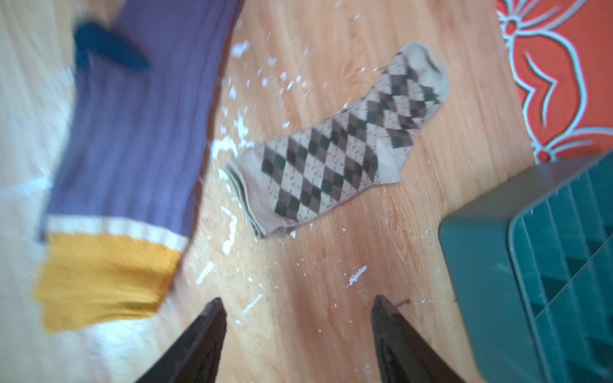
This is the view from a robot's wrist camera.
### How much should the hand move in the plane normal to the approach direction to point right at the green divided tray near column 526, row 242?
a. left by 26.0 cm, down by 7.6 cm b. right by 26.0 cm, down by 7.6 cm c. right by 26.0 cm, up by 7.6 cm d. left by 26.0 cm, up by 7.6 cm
b.

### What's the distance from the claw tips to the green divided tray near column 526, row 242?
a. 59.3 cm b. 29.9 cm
b.

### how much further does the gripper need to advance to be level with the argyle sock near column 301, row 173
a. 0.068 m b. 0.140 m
b.

